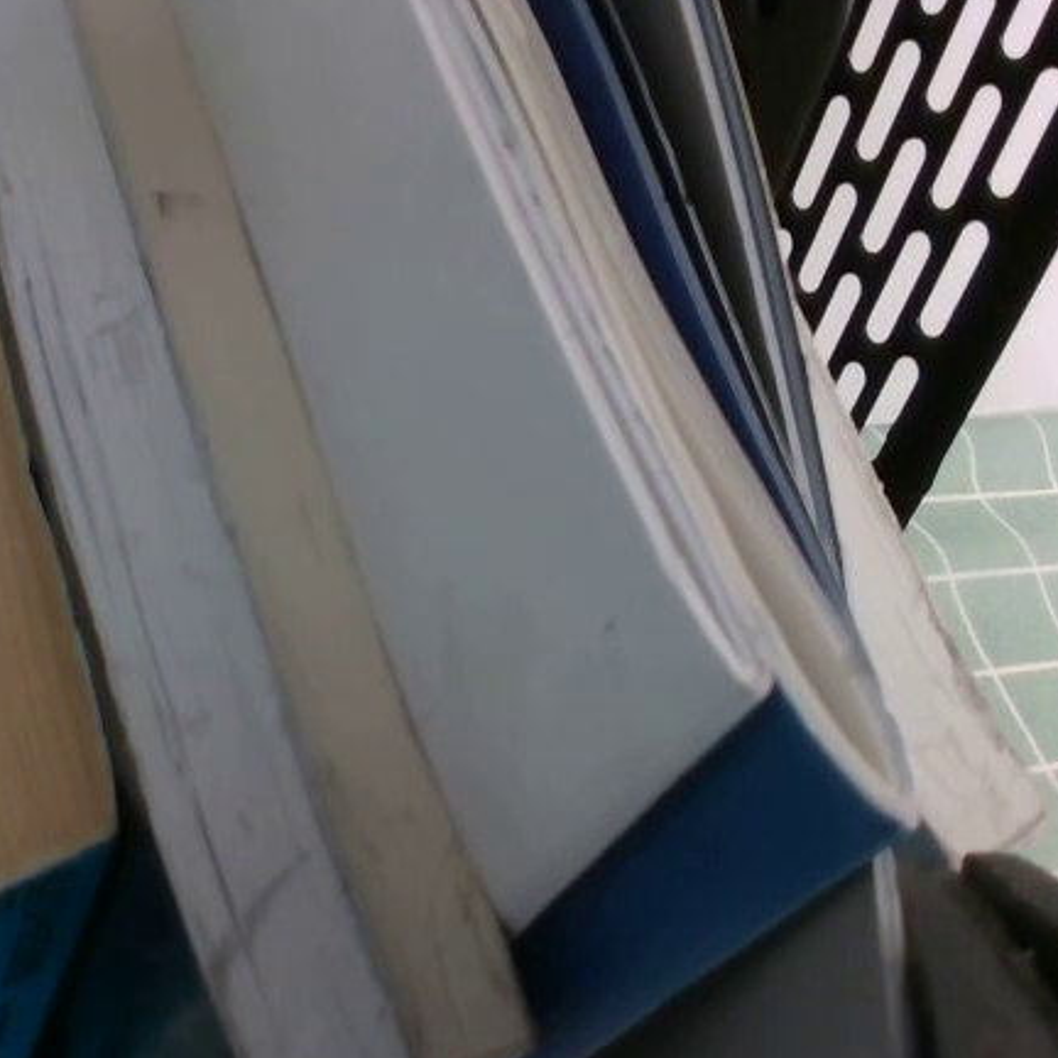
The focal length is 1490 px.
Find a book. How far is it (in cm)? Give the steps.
Position in the image: (253, 684)
Edges: (83, 578), (330, 489)
Span in pixels = √((330 - 83)² + (578 - 489)²) = 263 px
Real span ≈ 3.0 cm
Distance = focal length · real span / span in pixels = 1490 · 3.0 / 263 = 17.0 cm
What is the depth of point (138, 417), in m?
0.171
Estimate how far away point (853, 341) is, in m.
0.375
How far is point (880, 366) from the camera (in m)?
0.371
